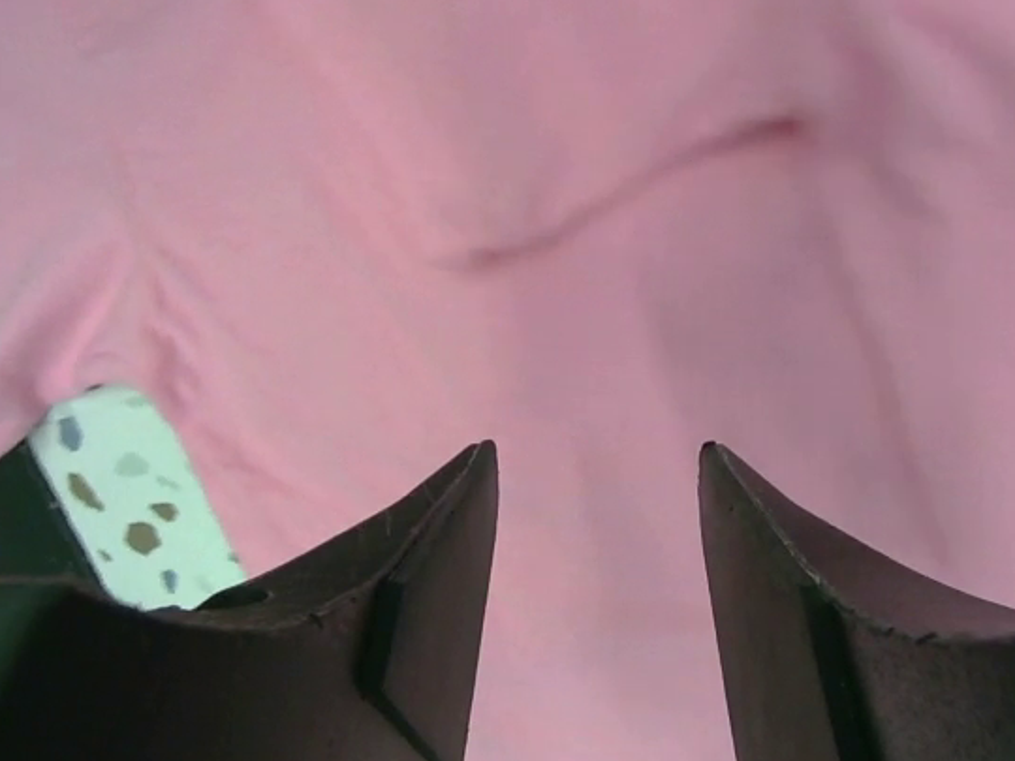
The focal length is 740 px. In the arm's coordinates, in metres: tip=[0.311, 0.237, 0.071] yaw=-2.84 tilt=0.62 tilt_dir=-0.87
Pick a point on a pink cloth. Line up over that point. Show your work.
Pink cloth: at (608, 190)
Going straight down, the gripper lands at: (660, 368)
Error right in the image: about -0.016 m
Error up in the image: about 0.048 m
Image right, in the arm's axes = (cos(yaw), sin(yaw)) = (cos(-2.84), sin(-2.84)) = (-0.955, -0.297)
Image up, in the arm's axes = (-sin(yaw), cos(yaw)) = (0.297, -0.955)
Move = error right * image right + error up * image up = -0.016 * (-0.955, -0.297) + 0.048 * (0.297, -0.955) = (0.030, -0.041) m
Goal = tip + move = (0.311, 0.237) + (0.030, -0.041) = (0.341, 0.196) m
Length of the move = sqrt(0.030^2 + (-0.041)^2) = 0.051 m
Lined up before the move (within 0.02 m)? 0.051 >= 0.02, so no
